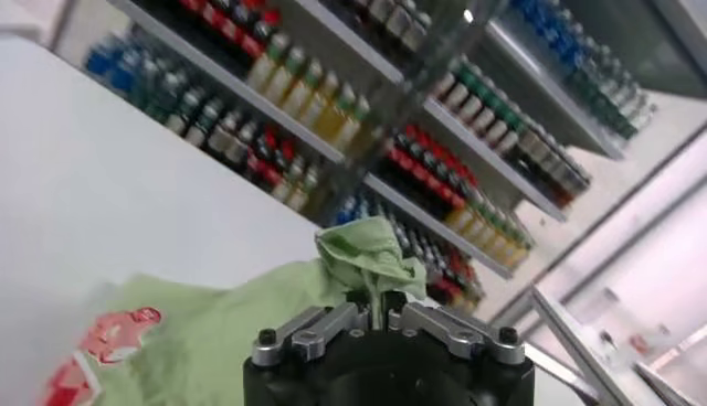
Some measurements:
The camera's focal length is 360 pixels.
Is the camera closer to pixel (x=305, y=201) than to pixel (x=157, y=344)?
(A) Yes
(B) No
(B) No
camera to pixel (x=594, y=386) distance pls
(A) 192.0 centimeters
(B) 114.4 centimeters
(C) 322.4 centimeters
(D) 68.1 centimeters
(B) 114.4 centimeters
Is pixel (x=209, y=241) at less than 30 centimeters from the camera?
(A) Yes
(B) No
(B) No
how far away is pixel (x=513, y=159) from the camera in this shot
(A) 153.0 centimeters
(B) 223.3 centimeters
(A) 153.0 centimeters
